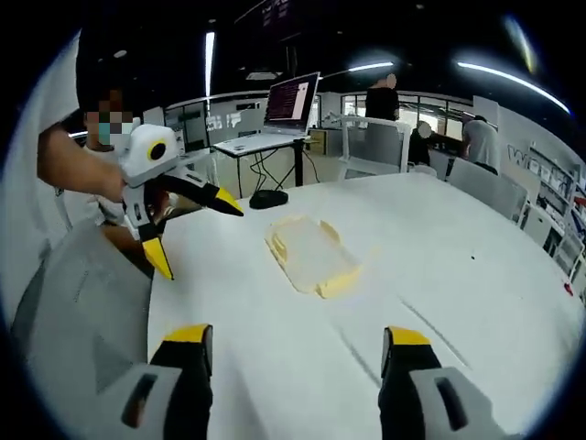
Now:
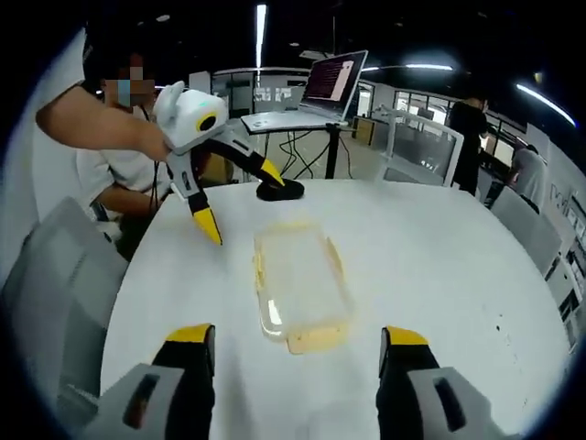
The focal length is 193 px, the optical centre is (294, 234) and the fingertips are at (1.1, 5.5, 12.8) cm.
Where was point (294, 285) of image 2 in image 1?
[307, 256]
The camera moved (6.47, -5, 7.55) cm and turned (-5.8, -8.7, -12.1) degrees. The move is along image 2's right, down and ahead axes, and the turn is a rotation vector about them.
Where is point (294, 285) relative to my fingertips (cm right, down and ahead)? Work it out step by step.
Match in image 1: (307, 256)
Lens distortion: small
Without the rotation = (307, 256) rotated by (5.8, 8.7, 12.1) degrees = (334, 242)
Disparity in y = 242 − 285 = -43 px
Pixels from centre = 242 − 234 = 8 px
Depth = (focal length × move down − pixels from centre × move ahead) / disparity = (193 × (-5) − 8 × 7.55) / (-43) = (-965 − 60.4) / (-43) = -1025.4 / (-43) = 23.8 cm
Right of the camera ≈ -0.1 cm
Down from the camera ≈ 6.4 cm
From the fingertips = (right, down, depth) − fingertips = (-0.1, 6.4, 23.8) − (1.1, 5.5, 12.8) = (-1.2, 0.9, 11.0) cm
Between the fingers? no
